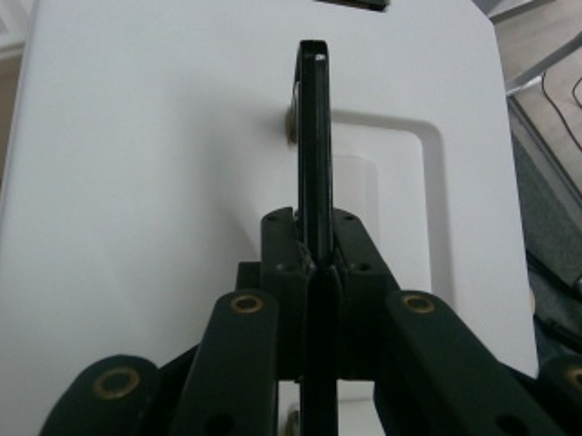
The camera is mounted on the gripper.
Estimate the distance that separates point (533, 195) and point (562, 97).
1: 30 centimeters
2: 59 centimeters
2
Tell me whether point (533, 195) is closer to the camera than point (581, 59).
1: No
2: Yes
2
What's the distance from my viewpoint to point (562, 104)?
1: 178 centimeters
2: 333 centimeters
1
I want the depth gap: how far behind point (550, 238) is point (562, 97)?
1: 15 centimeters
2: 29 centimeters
2
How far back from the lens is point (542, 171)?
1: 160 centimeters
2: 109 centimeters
1
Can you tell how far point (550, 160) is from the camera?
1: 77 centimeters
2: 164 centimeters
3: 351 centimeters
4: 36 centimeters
2
